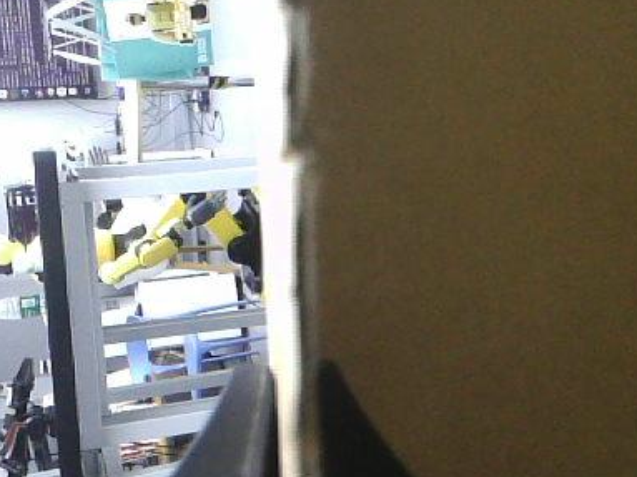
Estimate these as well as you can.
I'm trying to figure out if the spot at <87, 447> or the spot at <108, 213> is closer to the camera. Which? Answer in a sentence.
Answer:
Comparing the spot at <87, 447> and the spot at <108, 213>, the smaller distance from the camera belongs to the spot at <87, 447>.
Need depth of the spot at <127, 7> from the camera. Report lengths in m. Answer in a sentence.
Answer:
The spot at <127, 7> is at a depth of 2.62 m.
Is the spot at <22, 454> farther from the camera than the spot at <118, 304>, or is it the other way around? Answer in a sentence.
Answer:
As for the spot at <22, 454> and the spot at <118, 304>, the farther away is the spot at <118, 304>.
Tell me if the spot at <0, 112> is nearer to the camera than 3.1 m. Write 1 for yes and 0 for no.
Answer:
0
What's the 3D distance the spot at <108, 213> to the spot at <87, 447>, in m? Answer in a sentence.
Answer:
The 3D distance between the spot at <108, 213> and the spot at <87, 447> comes to 1.62 m.
what depth is the spot at <273, 444> at
Report lengths in m. Answer in a sentence.
Answer:
The camera is separated from the spot at <273, 444> by 0.10 m.
Please compute the straight-line distance between the spot at <22, 454> and the spot at <118, 304>. Report lengths in m. Answer in a sentence.
Answer:
The spot at <118, 304> lies at a distance from the spot at <22, 454> of about 2.09 m.
Measure how far the spot at <273, 444> and the spot at <0, 112> are from each other. Report lengths in m. Answer in a sentence.
Answer:
A string stretched from the spot at <273, 444> to the spot at <0, 112> would measure 5.63 m.
